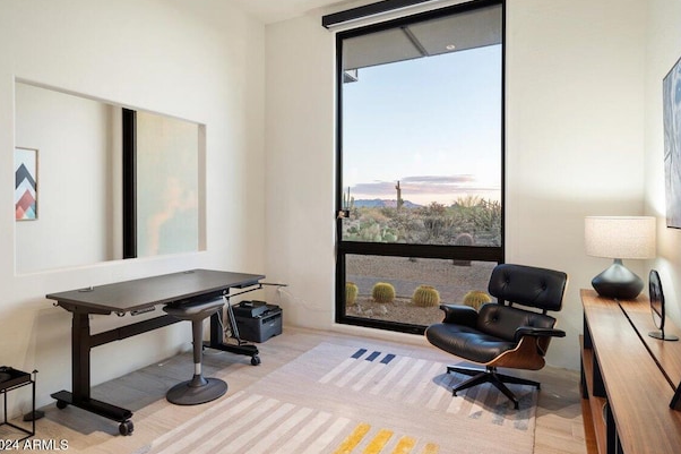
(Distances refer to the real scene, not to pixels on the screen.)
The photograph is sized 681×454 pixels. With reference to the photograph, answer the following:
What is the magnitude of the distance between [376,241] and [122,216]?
287cm

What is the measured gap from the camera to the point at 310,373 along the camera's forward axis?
3242 millimetres

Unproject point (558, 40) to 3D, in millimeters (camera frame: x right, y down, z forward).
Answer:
(1761, -1509, 3254)

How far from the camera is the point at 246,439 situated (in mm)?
2323

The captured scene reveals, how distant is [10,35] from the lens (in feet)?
8.33

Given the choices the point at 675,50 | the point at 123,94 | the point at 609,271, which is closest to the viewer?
the point at 675,50

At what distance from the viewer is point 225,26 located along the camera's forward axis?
4.12 metres

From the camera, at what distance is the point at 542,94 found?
333 cm

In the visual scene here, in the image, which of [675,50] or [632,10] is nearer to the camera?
[675,50]

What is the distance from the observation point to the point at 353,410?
2644 mm

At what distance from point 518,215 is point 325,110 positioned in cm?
220

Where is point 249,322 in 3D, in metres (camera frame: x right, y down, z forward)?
(-0.89, 0.93, 4.00)

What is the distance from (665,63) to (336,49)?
9.41ft

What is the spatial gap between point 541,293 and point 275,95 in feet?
11.1

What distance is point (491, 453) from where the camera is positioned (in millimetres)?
2167

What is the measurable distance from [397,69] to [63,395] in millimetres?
3808

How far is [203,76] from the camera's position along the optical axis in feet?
12.7

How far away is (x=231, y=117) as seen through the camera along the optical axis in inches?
167

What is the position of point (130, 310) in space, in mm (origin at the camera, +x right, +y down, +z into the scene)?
(-1190, 475, 2343)

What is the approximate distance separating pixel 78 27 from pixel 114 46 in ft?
0.85

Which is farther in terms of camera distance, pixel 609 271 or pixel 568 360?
pixel 568 360

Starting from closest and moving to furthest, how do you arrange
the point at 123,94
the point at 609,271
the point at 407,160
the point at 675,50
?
the point at 675,50
the point at 609,271
the point at 123,94
the point at 407,160

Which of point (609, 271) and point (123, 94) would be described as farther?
point (123, 94)
